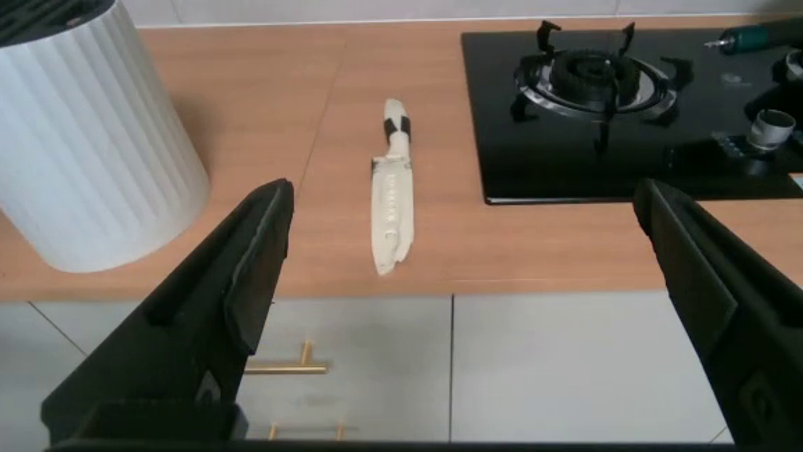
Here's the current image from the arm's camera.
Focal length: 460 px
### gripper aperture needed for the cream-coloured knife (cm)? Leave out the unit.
4.0

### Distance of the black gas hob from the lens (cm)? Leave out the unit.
60.9

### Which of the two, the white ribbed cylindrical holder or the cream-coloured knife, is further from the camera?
cream-coloured knife

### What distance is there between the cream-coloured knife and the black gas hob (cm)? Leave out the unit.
40.8

